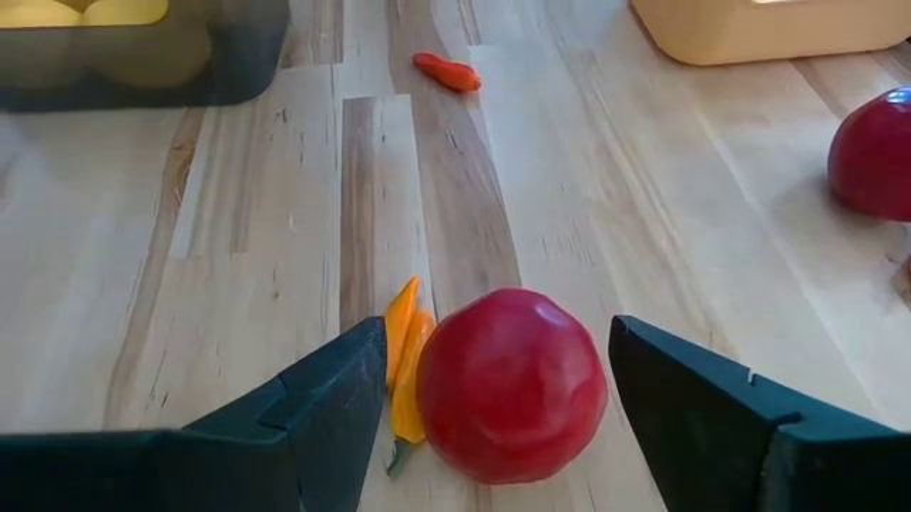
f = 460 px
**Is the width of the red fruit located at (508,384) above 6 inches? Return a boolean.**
false

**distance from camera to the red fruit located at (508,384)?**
5.6 inches

